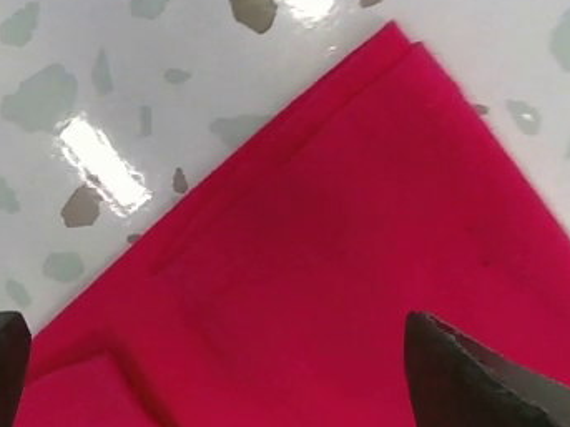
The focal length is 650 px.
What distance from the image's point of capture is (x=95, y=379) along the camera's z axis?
0.226m

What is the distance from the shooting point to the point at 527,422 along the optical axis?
0.087 m

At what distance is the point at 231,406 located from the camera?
0.227 m

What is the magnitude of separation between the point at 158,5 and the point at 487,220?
0.127m

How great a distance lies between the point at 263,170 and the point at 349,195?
0.029 metres

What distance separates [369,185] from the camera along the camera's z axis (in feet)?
0.697

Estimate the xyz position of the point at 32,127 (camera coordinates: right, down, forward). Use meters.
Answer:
(-0.085, -0.029, 0.213)

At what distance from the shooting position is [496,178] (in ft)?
0.694

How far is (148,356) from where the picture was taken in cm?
22.5

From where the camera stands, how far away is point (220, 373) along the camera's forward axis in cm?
22.5

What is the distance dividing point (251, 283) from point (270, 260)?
1.0 cm

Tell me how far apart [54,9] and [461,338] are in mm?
163

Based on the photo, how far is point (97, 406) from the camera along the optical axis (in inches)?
8.97

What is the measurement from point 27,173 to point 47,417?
0.291 feet

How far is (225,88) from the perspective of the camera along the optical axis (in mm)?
210

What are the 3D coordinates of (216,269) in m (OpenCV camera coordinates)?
(-0.023, 0.019, 0.219)

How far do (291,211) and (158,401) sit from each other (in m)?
0.083

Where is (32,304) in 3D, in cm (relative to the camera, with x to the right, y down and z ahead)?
(-9.0, 3.3, 22.5)
